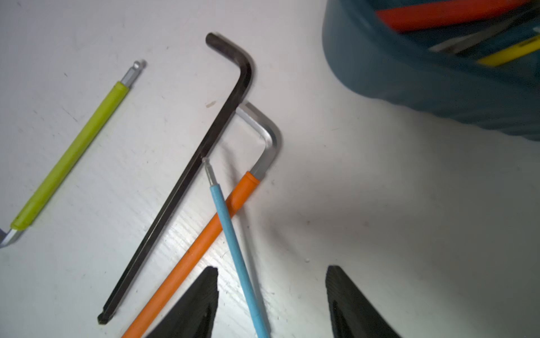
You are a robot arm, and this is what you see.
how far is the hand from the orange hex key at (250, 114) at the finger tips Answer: I estimate 0.094 m.
